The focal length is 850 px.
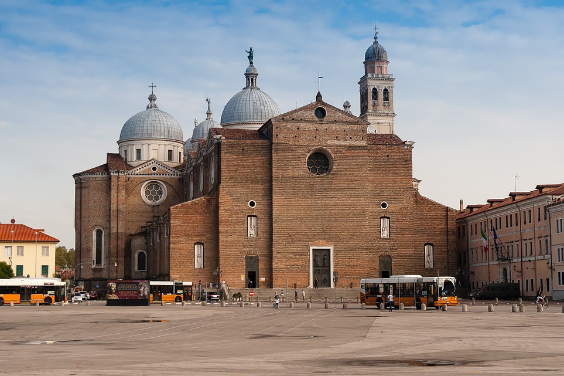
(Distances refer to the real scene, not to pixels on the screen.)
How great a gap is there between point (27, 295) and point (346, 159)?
95.8 ft

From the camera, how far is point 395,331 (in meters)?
29.0

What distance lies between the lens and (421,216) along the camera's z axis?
76371mm

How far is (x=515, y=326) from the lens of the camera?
102ft

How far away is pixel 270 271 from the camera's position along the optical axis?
7314 cm

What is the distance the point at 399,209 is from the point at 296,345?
53588mm

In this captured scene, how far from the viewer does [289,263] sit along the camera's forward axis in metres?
73.1

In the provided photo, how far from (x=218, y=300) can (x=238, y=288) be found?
2.91m

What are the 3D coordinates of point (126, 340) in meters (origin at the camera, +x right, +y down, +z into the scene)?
(-4.56, 4.48, 24.96)

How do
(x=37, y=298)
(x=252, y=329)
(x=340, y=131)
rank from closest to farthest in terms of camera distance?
(x=252, y=329)
(x=37, y=298)
(x=340, y=131)

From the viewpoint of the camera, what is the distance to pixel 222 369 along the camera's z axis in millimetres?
16210

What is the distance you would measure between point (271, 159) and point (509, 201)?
67.3ft

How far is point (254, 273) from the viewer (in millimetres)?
73193

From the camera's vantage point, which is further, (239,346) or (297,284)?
(297,284)

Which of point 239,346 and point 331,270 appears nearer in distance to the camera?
point 239,346

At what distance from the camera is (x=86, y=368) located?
16269 mm

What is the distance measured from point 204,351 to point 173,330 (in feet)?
31.1

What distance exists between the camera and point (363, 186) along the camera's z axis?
74950mm

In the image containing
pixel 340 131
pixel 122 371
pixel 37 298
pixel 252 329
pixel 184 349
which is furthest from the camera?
pixel 340 131

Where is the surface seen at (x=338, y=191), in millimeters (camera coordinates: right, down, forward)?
(4998, 307, 74507)

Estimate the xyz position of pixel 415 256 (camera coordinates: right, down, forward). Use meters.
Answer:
(11.88, 6.09, 75.52)

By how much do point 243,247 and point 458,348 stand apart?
171 feet

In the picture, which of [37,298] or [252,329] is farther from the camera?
[37,298]
